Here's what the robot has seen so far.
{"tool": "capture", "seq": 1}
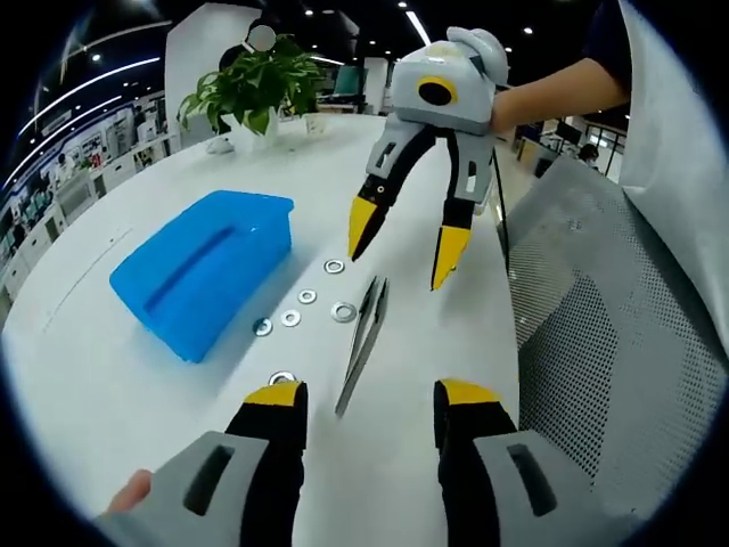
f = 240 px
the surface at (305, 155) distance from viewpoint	0.517 metres
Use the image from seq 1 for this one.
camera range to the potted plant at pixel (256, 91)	0.399 metres
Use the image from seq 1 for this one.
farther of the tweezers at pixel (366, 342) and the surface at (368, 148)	The surface at (368, 148)
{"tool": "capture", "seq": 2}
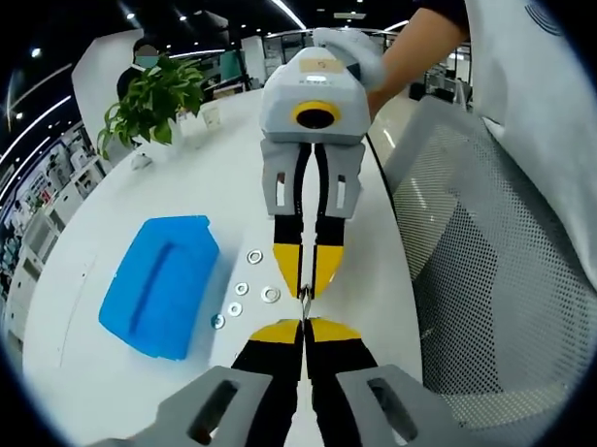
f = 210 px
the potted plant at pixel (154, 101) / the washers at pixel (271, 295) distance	0.543 metres
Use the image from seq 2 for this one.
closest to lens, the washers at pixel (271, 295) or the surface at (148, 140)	The washers at pixel (271, 295)
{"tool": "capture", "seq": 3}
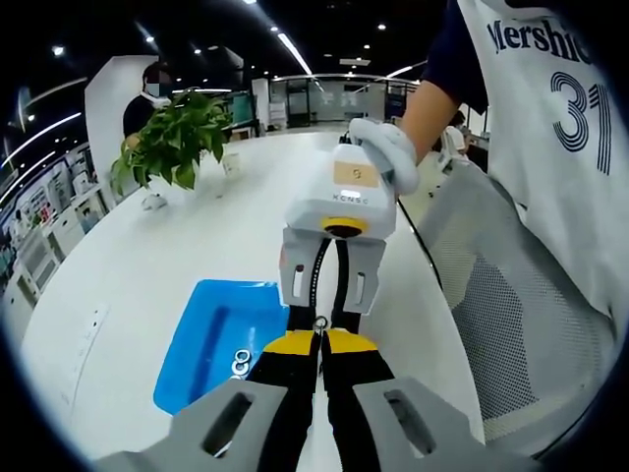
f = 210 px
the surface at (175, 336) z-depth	0.164 metres
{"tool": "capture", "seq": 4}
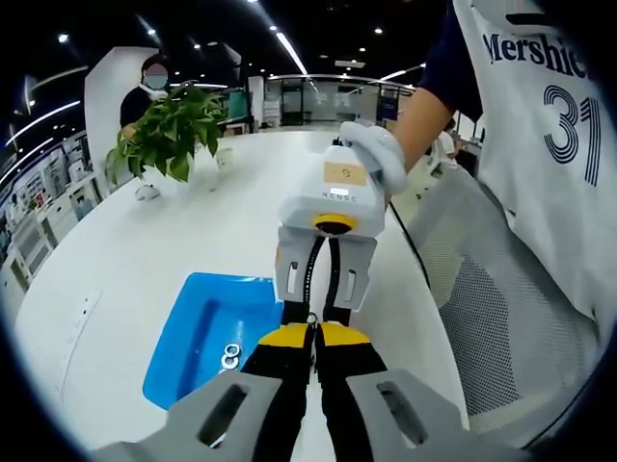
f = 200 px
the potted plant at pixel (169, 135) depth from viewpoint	0.346 metres
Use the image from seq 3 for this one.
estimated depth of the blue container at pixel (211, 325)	0.225 metres
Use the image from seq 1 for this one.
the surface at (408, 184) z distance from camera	0.407 metres
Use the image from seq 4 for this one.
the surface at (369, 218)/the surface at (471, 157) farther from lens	The surface at (471, 157)
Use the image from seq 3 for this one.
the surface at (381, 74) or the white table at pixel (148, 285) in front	The white table at pixel (148, 285)
